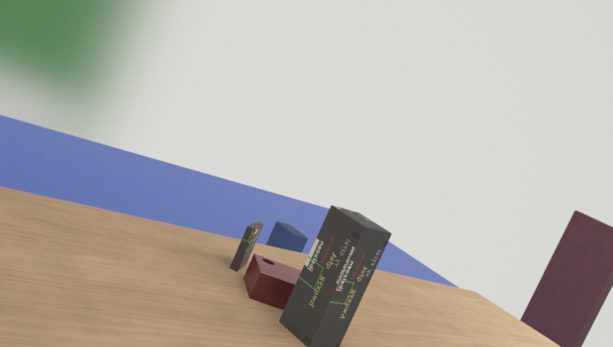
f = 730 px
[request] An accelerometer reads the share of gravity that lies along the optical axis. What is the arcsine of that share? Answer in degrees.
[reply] 7°
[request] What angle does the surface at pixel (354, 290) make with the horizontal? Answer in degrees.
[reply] 90°
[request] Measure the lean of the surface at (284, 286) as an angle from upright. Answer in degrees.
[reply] 0°
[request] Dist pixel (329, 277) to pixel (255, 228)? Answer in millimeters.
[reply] 179mm
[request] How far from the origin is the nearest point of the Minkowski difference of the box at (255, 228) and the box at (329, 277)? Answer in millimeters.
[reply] 130mm
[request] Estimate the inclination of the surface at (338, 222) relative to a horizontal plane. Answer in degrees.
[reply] 90°
